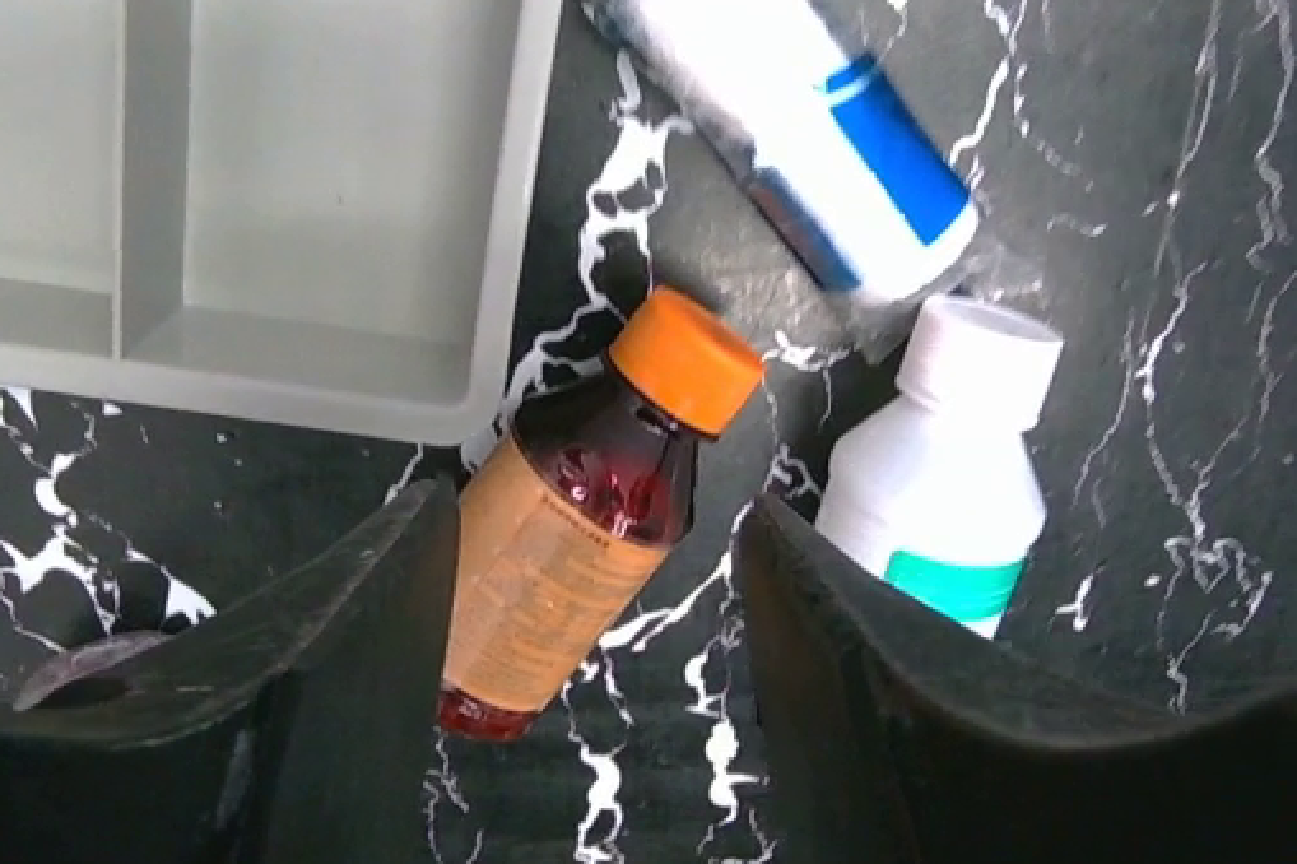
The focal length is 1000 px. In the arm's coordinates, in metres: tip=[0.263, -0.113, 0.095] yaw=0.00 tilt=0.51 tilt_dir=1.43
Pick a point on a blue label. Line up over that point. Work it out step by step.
Blue label: pixel (921, 187)
Going straight down, the gripper lands at: (577, 369)
Gap right in the image ≈ 0.065 m
Gap up in the image ≈ 0.037 m
Image right, in the arm's axes = (cos(yaw), sin(yaw)) = (cos(0.00), sin(0.00)) = (1.000, 0.000)
Image up, in the arm's axes = (-sin(yaw), cos(yaw)) = (0.000, 1.000)
Move = gap right × image right + gap up × image up = 0.065 × (1.000, 0.000) + 0.037 × (0.000, 1.000) = (0.065, 0.037) m
Goal = tip + move = (0.263, -0.113) + (0.065, 0.037) = (0.328, -0.076) m
Length of the move = √(0.065² + 0.037²) = 0.075 m
Already lined up (within 0.02 m)? 0.075 ≥ 0.02, so no
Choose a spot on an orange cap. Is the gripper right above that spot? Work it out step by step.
Orange cap: pixel (684, 360)
Going straight down, the gripper lands at: (577, 369)
Gap right in the image ≈ 0.020 m
Gap up in the image ≈ 0.006 m
Image right, in the arm's axes = (cos(yaw), sin(yaw)) = (cos(0.00), sin(0.00)) = (1.000, 0.000)
Image up, in the arm's axes = (-sin(yaw), cos(yaw)) = (0.000, 1.000)
Move = gap right × image right + gap up × image up = 0.020 × (1.000, 0.000) + 0.006 × (0.000, 1.000) = (0.020, 0.006) m
Goal = tip + move = (0.263, -0.113) + (0.020, 0.006) = (0.283, -0.107) m
Length of the move = √(0.020² + 0.006²) = 0.021 m
Lined up (within 0.02 m)? 0.021 ≥ 0.02, so no
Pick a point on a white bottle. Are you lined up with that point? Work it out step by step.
White bottle: pixel (933, 500)
Going straight down, the gripper lands at: (577, 369)
Gap right in the image ≈ 0.070 m
Gap up in the image ≈ -0.023 m
Image right, in the arm's axes = (cos(yaw), sin(yaw)) = (cos(0.00), sin(0.00)) = (1.000, 0.000)
Image up, in the arm's axes = (-sin(yaw), cos(yaw)) = (0.000, 1.000)
Move = gap right × image right + gap up × image up = 0.070 × (1.000, 0.000) + (-0.023) × (0.000, 1.000) = (0.070, -0.023) m
Goal = tip + move = (0.263, -0.113) + (0.070, -0.023) = (0.333, -0.136) m
Length of the move = √(0.070² + (-0.023)²) = 0.074 m
Lined up (within 0.02 m)? 0.074 ≥ 0.02, so no
